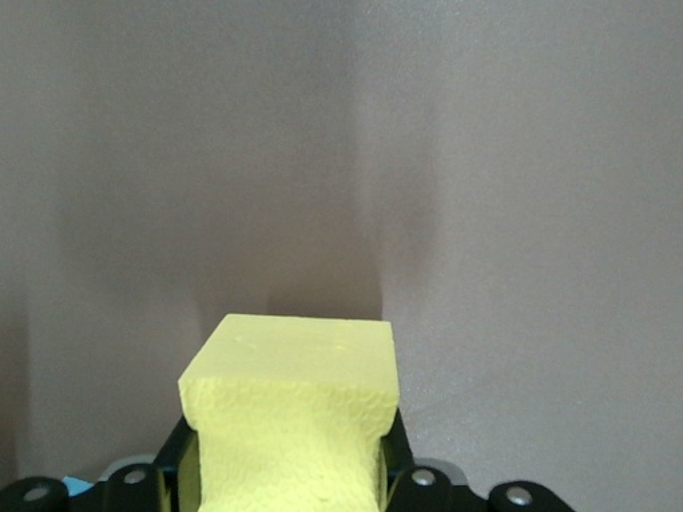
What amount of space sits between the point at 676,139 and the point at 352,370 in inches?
5.95

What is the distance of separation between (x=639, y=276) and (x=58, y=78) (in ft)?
0.770

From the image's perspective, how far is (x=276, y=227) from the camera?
0.655ft

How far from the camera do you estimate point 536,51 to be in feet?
0.622

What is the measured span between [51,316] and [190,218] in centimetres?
7.1

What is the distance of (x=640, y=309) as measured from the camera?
0.666 ft

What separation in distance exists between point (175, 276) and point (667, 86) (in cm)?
19.8

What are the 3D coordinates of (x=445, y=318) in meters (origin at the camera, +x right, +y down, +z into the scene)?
(0.041, 0.025, 0.204)

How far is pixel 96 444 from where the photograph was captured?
0.699 feet

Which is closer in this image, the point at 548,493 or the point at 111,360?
the point at 548,493

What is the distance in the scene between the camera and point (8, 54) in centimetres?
19.1

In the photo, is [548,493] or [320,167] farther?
[320,167]

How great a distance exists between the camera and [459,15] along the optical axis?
0.617 ft

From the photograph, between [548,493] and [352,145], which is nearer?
[548,493]

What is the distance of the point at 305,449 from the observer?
0.135 meters

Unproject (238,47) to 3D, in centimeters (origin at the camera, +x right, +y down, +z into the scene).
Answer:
(-3.8, -7.7, 19.0)

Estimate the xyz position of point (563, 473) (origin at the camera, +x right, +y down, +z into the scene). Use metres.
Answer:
(0.091, 0.089, 0.213)

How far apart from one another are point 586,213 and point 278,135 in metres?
0.120

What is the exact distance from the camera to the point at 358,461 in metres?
0.135

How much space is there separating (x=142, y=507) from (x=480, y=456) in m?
0.152

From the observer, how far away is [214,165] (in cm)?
19.6
